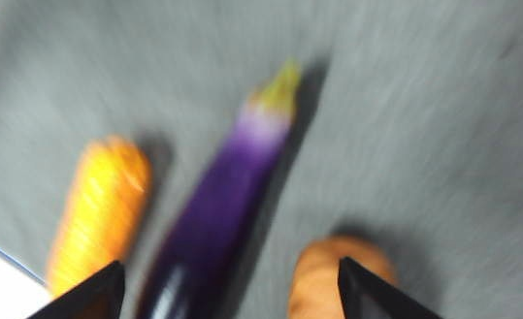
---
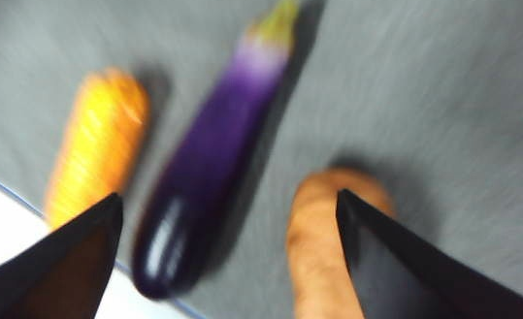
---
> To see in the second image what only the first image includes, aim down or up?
up
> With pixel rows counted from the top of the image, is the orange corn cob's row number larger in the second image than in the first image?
no
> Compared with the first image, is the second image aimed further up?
no
